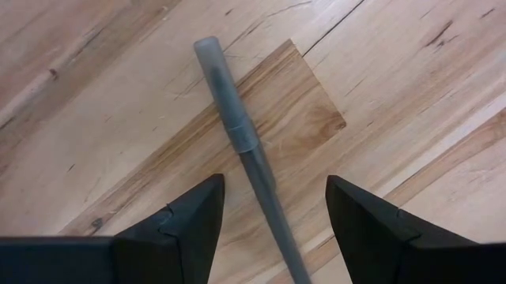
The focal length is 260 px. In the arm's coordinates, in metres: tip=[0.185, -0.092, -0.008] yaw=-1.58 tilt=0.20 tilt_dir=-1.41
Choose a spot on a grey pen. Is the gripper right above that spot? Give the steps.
Grey pen: pixel (238, 123)
Spot straight below the gripper: (278, 188)
Gap right in the picture ~ -0.016 m
Gap up in the picture ~ 0.030 m
Picture right, in the arm's axes = (cos(yaw), sin(yaw)) = (cos(-1.58), sin(-1.58)) = (-0.009, -1.000)
Picture up, in the arm's axes = (-sin(yaw), cos(yaw)) = (1.000, -0.009)
Move = gap right * picture right + gap up * picture up = -0.016 * (-0.009, -1.000) + 0.030 * (1.000, -0.009) = (0.030, 0.016) m
Target = tip + move = (0.185, -0.092) + (0.030, 0.016) = (0.215, -0.076) m
Distance to move = sqrt(0.030**2 + 0.016**2) = 0.034 m
Lined up (within 0.02 m)? 0.034 >= 0.02, so no
